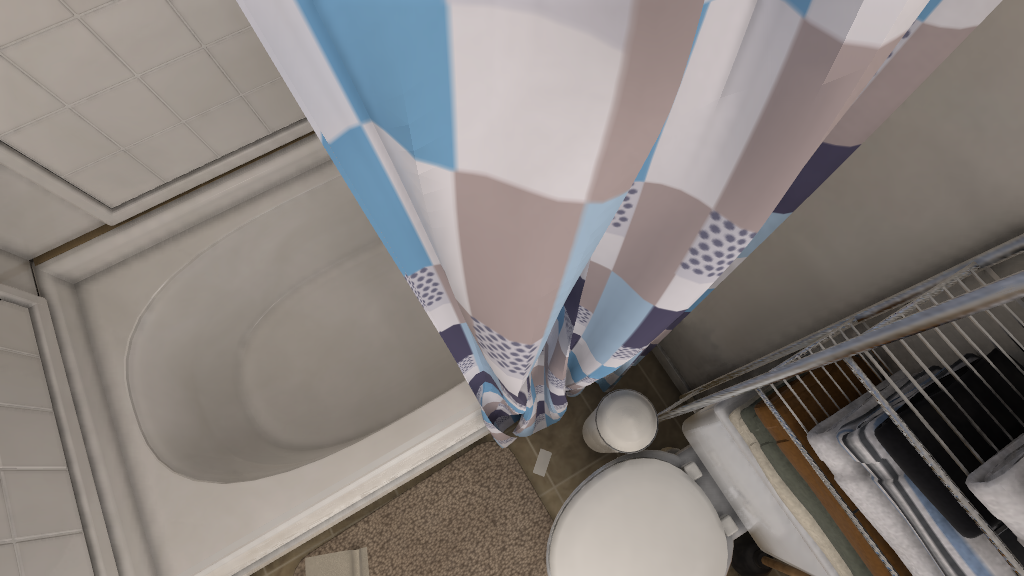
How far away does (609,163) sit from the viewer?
0.608 feet

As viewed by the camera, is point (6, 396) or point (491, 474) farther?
point (491, 474)

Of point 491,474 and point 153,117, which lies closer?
point 153,117

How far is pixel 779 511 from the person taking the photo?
3.159 ft

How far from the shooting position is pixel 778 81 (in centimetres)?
26.7

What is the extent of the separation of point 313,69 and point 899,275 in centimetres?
80.6

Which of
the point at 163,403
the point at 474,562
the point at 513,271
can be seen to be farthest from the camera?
the point at 474,562

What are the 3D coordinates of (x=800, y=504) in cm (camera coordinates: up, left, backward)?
(-36.8, -49.0, -86.0)

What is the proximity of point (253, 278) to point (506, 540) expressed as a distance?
3.907 ft

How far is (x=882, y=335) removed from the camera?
0.471 m

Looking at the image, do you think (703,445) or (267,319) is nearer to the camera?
(703,445)

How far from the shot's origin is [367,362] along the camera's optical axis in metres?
1.746

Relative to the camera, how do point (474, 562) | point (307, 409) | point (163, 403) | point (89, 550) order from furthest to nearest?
point (307, 409), point (474, 562), point (163, 403), point (89, 550)

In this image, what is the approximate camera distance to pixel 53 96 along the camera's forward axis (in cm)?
108.5

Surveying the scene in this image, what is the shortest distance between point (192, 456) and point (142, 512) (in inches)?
6.54

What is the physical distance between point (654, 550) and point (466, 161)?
122.7 centimetres

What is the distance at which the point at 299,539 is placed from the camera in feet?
4.976

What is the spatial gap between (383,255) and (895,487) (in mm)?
1624

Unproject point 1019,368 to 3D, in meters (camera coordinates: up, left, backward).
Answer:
(-0.084, -0.531, -0.530)

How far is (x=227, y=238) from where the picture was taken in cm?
153.4

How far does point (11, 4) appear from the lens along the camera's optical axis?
3.017ft

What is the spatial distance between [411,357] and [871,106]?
149.1 centimetres

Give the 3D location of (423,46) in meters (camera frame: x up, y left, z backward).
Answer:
(0.079, 0.029, -0.165)
